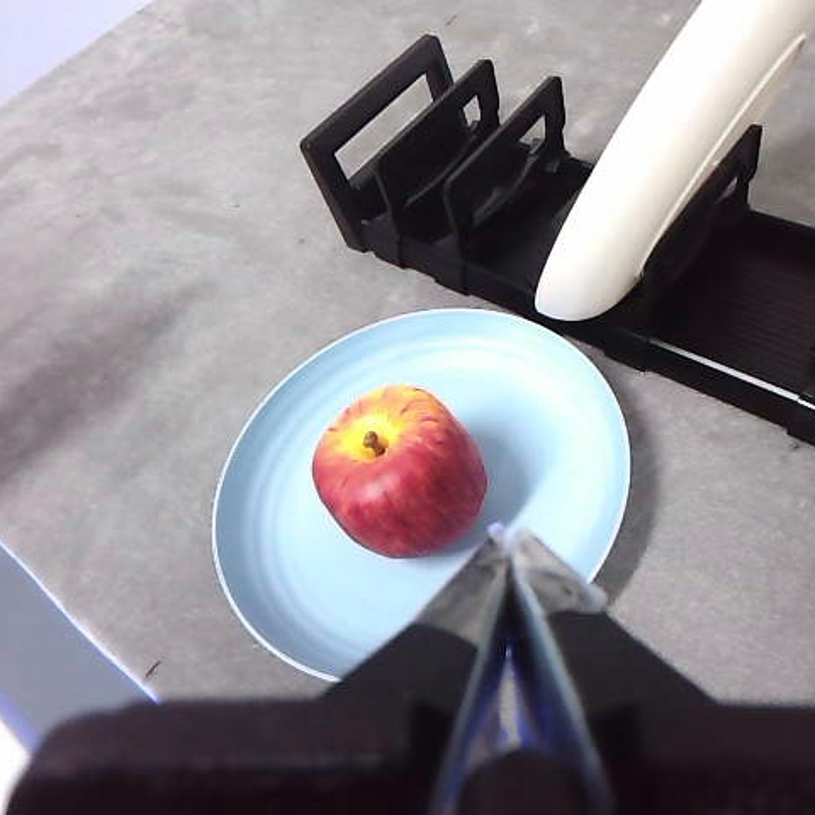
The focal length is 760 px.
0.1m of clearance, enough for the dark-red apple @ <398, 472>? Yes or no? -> Yes
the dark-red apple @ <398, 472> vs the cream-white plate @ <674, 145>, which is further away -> dark-red apple
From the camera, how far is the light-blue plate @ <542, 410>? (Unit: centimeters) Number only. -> 38.8
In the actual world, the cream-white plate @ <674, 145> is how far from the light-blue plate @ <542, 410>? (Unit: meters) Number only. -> 0.162
